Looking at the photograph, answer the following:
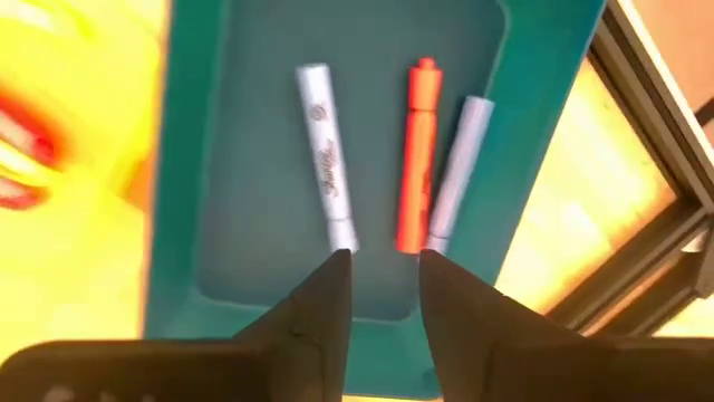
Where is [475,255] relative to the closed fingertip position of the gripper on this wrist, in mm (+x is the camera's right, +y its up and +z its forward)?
(65, -14, 115)

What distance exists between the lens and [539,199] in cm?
26.9

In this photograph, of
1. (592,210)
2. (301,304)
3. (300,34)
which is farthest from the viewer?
(592,210)

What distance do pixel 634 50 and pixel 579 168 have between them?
0.082 meters

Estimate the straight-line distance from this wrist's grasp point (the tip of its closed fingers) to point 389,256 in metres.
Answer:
0.157

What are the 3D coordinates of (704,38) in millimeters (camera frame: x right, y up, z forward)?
(246, 115, 252)

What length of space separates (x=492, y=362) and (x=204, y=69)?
200mm

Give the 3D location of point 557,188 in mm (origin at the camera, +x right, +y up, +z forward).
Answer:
(152, 11, 268)

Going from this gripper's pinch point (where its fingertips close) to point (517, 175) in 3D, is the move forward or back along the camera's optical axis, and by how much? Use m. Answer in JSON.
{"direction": "forward", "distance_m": 0.084}

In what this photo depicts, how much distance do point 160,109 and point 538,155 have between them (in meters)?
0.179

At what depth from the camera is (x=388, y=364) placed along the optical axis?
0.814 ft

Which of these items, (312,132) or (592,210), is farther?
(592,210)

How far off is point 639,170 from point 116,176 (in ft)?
1.207

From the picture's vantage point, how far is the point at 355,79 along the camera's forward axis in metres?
0.223

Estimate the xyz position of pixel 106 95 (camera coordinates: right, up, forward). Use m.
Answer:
(-0.143, 0.062, 0.207)

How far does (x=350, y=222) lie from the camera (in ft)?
0.786

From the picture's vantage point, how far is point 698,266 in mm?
292

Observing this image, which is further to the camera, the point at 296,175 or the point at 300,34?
the point at 296,175

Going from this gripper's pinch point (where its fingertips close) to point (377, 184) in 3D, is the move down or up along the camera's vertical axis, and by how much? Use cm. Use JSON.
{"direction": "up", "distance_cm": 3.1}

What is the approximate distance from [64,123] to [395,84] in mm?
198

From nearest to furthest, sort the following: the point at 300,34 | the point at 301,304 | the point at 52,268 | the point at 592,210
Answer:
the point at 301,304 < the point at 300,34 < the point at 52,268 < the point at 592,210

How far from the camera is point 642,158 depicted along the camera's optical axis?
0.884 ft

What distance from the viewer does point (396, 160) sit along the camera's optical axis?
0.242 metres

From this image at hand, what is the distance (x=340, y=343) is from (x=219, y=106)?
0.184 metres

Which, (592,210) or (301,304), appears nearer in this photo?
(301,304)

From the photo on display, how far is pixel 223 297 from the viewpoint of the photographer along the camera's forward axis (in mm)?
257

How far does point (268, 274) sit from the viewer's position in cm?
25.6
